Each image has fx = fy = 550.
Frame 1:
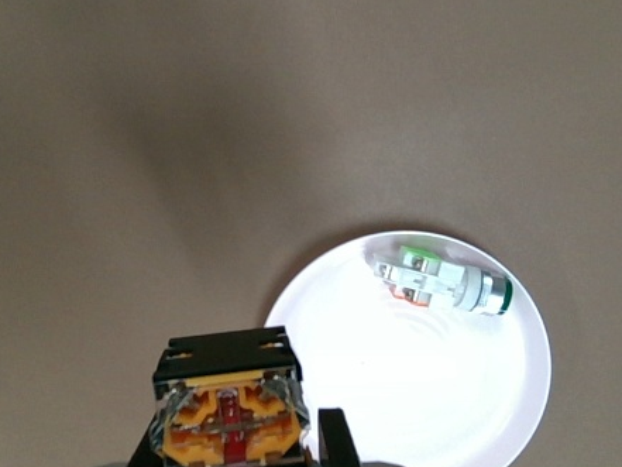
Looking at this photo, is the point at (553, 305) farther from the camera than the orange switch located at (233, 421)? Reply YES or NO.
YES
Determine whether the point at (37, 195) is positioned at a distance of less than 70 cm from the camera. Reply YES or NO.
YES
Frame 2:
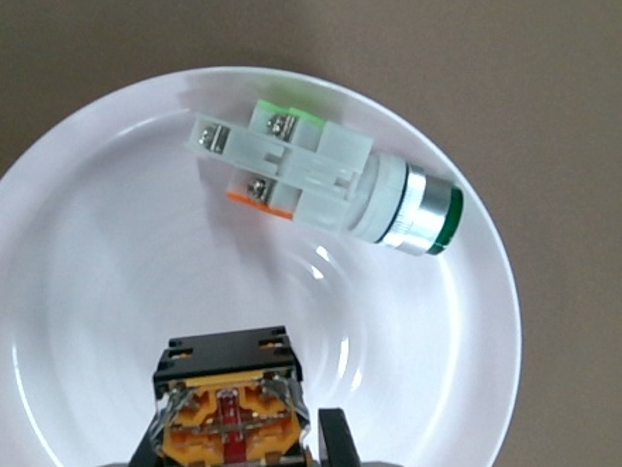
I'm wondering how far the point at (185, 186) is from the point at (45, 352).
7.5 cm
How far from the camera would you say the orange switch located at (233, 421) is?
12.1 cm
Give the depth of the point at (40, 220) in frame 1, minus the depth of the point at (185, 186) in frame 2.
17.4 cm
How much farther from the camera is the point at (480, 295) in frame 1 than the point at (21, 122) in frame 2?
14.9 cm
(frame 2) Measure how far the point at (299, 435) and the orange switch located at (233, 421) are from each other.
1.5 cm
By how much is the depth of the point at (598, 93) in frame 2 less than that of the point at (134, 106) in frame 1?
14.9 cm
